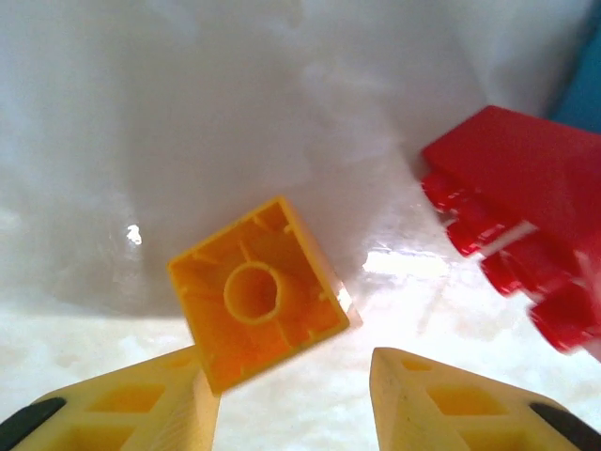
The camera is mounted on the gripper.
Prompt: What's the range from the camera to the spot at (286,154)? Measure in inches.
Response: 3.4

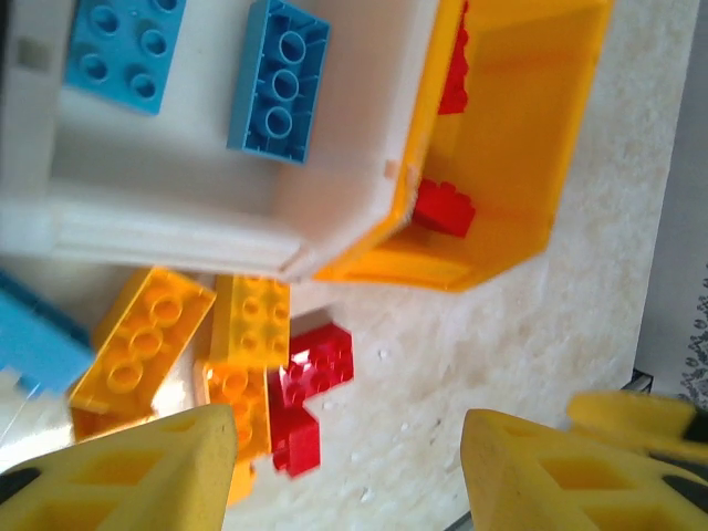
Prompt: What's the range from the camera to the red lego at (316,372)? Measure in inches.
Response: 9.7

